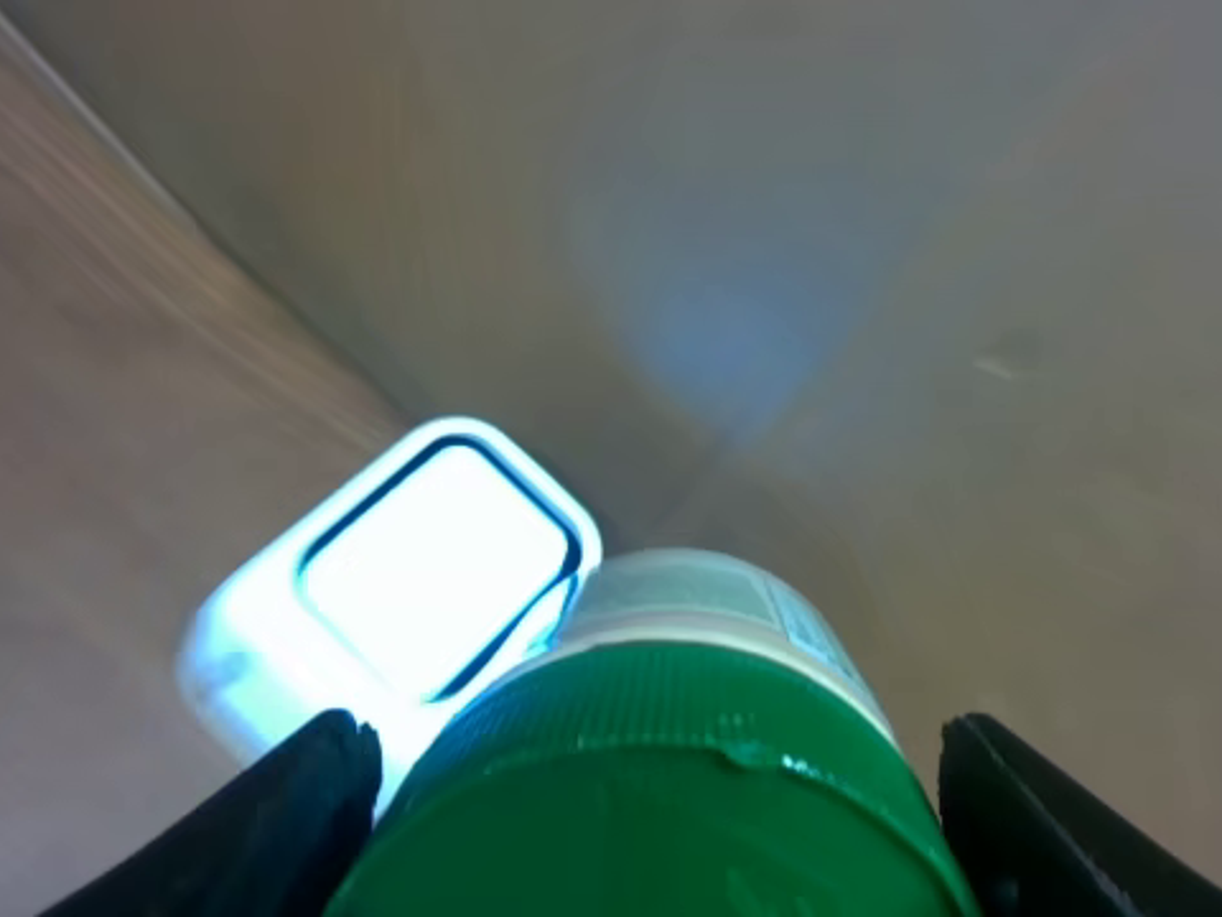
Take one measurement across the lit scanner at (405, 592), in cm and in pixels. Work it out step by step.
Real size ≈ 13.8 cm
Edge pixels: (239, 756), (535, 465)
Apparent size = sqrt((535 - 239)^2 + (756 - 465)^2) = 415 px
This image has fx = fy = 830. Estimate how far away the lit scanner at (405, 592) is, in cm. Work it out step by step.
Depth = focal length * real size / apparent size = 830 * 13.8 / 415 = 27.6 cm
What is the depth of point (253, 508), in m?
0.338
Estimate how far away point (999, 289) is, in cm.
23.5
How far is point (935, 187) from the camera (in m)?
0.231
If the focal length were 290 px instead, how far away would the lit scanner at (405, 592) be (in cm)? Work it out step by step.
Depth = focal length * real size / apparent size = 290 * 13.8 / 415 = 9.6 cm
